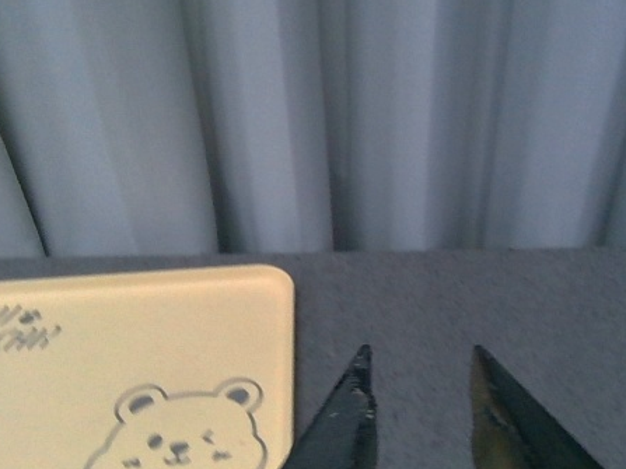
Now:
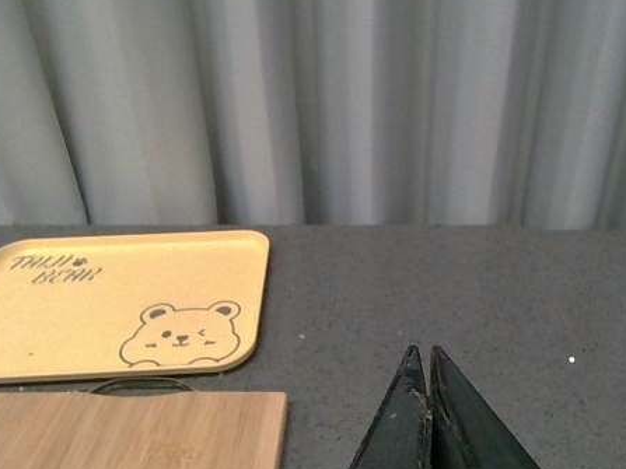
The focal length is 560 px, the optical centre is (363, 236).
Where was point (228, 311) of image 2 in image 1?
[245, 397]
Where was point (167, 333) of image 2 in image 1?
[156, 440]
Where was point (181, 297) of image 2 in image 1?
[174, 374]
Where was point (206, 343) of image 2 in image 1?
[216, 457]
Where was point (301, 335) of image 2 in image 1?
hidden
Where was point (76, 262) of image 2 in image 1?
[24, 318]
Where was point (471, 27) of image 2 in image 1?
out of view
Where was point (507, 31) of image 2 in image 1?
out of view
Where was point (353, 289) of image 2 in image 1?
[418, 353]
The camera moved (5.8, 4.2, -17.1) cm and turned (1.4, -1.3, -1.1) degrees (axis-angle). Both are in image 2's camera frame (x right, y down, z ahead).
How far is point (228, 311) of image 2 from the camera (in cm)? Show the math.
Match in image 1: (245, 397)
Lens distortion: small
With the camera's turn undone = (245, 397) rotated by (-1.4, 1.3, 1.1) degrees = (254, 409)
Shift in y = 409 − 311 = 98 px
Pixels from centre = 409 − 236 = 173 px
Depth = (focal length × move down − pixels from centre × move ahead) / shift = (560 × 4.2 − 173 × (-17.1)) / 98 = (2352 − (-2958.3)) / 98 = 5310.3 / 98 = 54.2 cm
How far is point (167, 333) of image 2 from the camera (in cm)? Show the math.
Match in image 1: (156, 440)
Lens distortion: small
With the camera's turn undone = (156, 440) rotated by (-1.4, 1.3, 1.1) degrees = (165, 450)
Shift in y = 450 − 333 = 117 px
Pixels from centre = 450 − 236 = 214 px
Depth = (focal length × move down − pixels from centre × move ahead) / shift = (560 × 4.2 − 214 × (-17.1)) / 117 = (2352 − (-3659.4)) / 117 = 6011.4 / 117 = 51.4 cm
